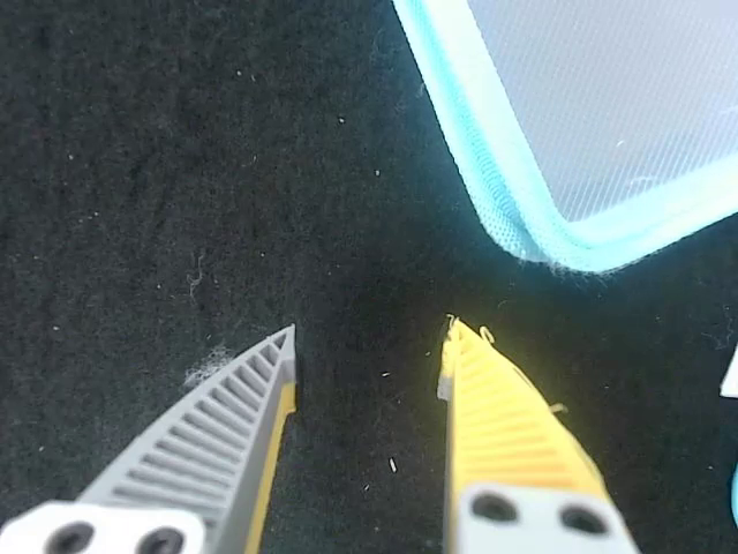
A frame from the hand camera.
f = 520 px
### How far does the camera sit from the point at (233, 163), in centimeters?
Around 15.5 cm.

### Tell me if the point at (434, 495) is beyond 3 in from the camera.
Yes.

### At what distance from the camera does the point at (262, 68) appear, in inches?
The point at (262, 68) sits about 6.1 in away.

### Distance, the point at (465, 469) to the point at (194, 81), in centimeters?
Roughly 12.8 cm.

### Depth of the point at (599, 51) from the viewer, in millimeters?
164 mm.

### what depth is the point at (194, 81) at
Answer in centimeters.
I'd estimate 15.3 cm.

